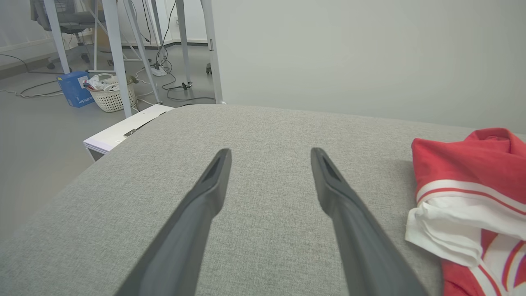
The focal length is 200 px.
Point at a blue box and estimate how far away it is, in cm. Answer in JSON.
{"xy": [79, 98], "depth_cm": 125.3}
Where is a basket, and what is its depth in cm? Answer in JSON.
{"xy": [107, 98], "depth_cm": 116.6}
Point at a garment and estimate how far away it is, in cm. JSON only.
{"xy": [466, 219], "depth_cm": 16.3}
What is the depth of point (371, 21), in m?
0.496
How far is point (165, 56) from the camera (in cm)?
215.2
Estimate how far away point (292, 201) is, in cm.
22.7
